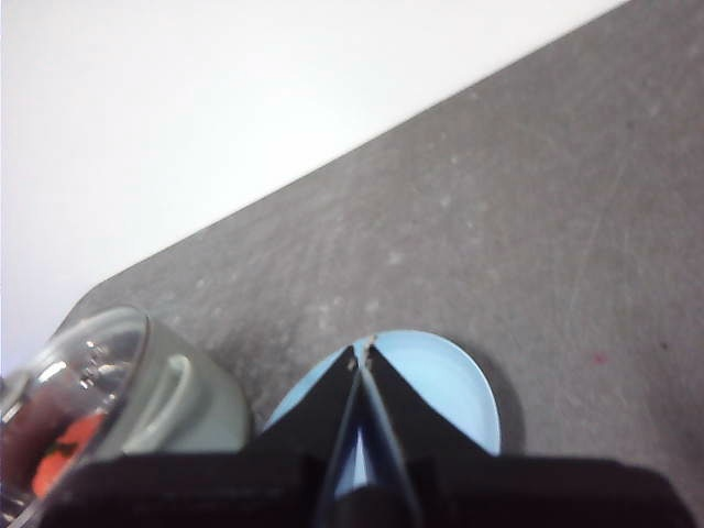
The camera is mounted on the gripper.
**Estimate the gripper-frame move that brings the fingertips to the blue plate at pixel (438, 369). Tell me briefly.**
Shift 5.8cm right, 13.5cm down and 20.0cm forward.

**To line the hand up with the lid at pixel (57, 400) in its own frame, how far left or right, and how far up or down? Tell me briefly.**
It's 28.3cm left and 21.8cm down in the gripper's frame.

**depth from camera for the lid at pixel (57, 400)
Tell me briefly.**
That's 46.7cm.

